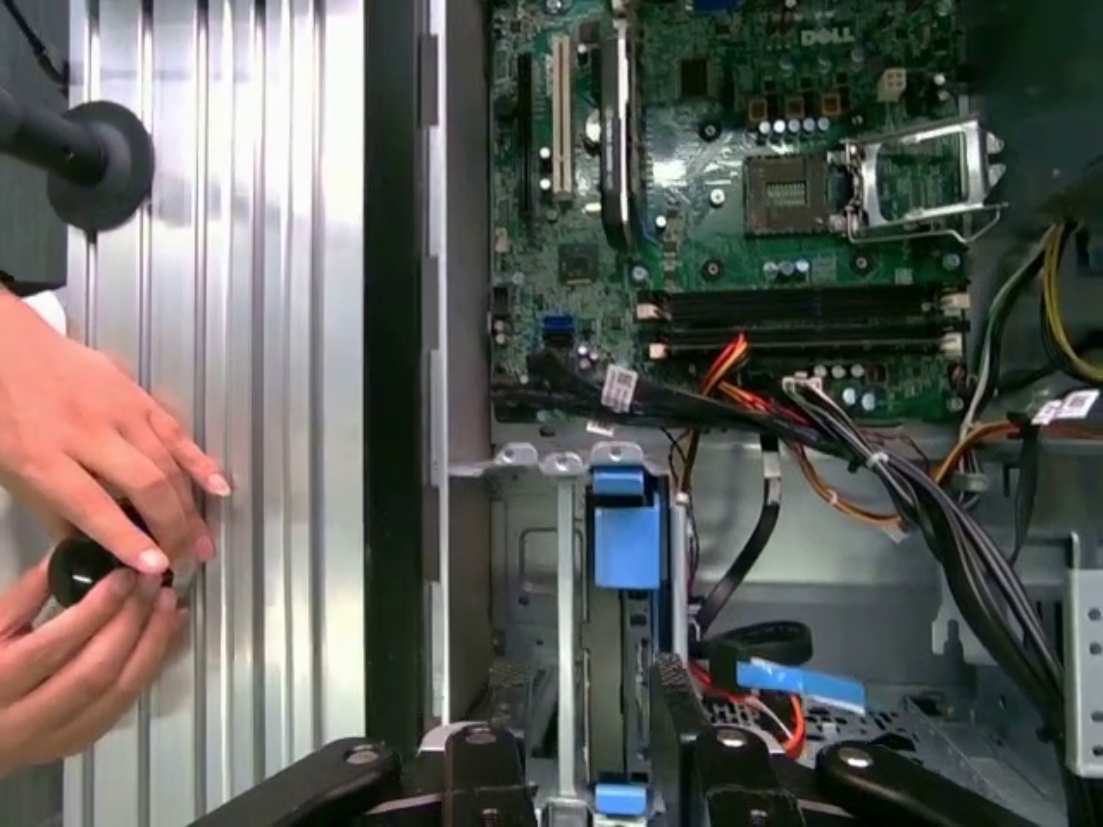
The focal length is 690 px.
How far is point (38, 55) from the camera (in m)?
0.431
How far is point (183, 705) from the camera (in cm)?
42.4
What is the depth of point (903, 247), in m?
0.346
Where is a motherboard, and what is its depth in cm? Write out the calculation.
Location: (717, 171)
Endpoints: (492, 208), (992, 211)
Apparent size = sqrt((992 - 492)**2 + (211 - 208)**2) = 500 px
Real size ~ 24.8 cm
Distance = focal length * real size / apparent size = 690 * 24.8 / 500 = 34.2 cm
